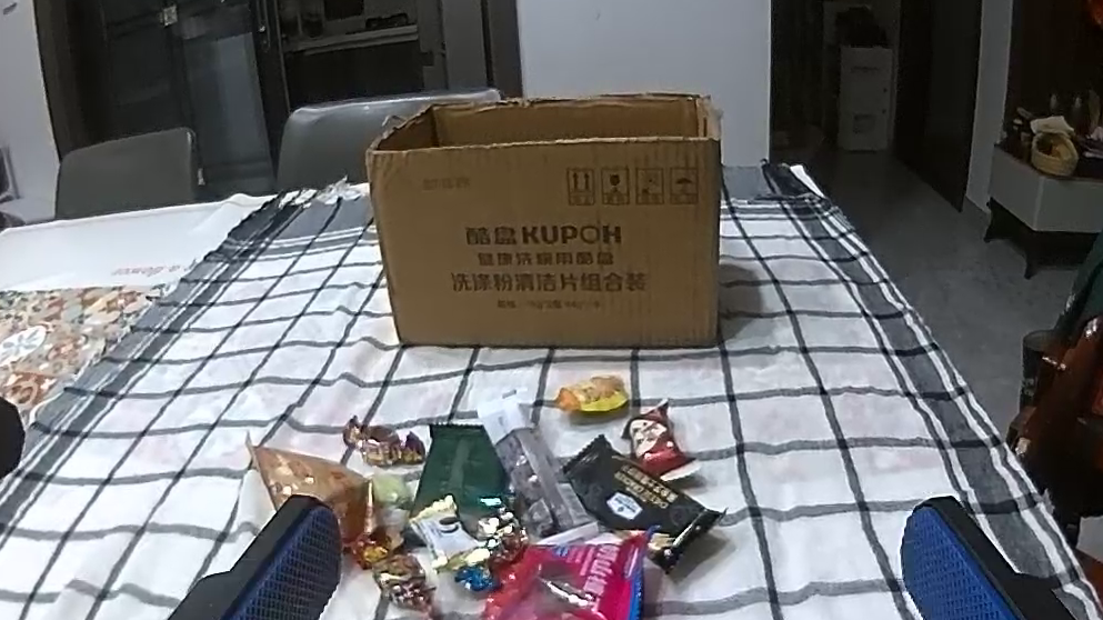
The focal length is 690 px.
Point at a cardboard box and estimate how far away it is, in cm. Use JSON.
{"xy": [534, 220], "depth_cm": 43.6}
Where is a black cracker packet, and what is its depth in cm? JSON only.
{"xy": [621, 491], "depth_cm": 33.4}
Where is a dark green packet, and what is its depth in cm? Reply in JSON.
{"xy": [460, 466], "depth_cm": 35.8}
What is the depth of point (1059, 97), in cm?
219.2
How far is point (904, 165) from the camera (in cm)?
339.3
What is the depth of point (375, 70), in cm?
339.9
